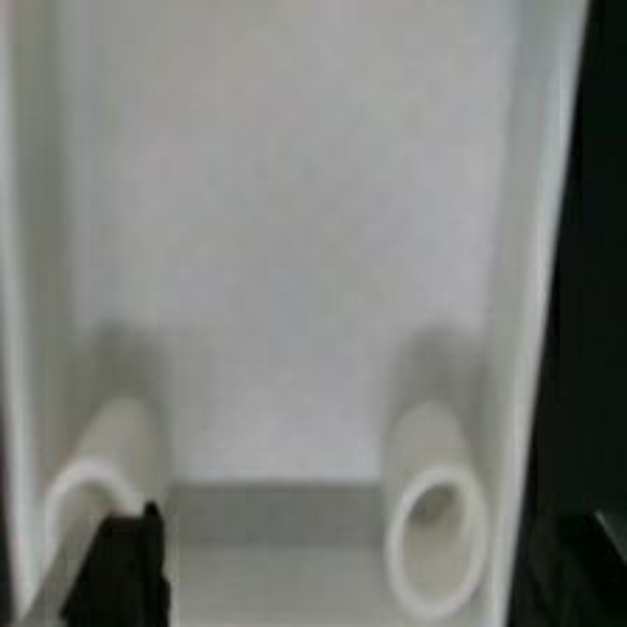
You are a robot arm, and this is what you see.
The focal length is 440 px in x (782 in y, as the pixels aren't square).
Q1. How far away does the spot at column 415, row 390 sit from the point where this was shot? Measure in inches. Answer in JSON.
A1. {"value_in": 7.0}

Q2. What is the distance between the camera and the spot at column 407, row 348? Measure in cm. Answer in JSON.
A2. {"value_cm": 17.5}

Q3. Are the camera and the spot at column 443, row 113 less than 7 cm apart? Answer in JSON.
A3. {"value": false}

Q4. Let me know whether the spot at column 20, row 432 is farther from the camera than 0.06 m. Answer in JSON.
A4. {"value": true}

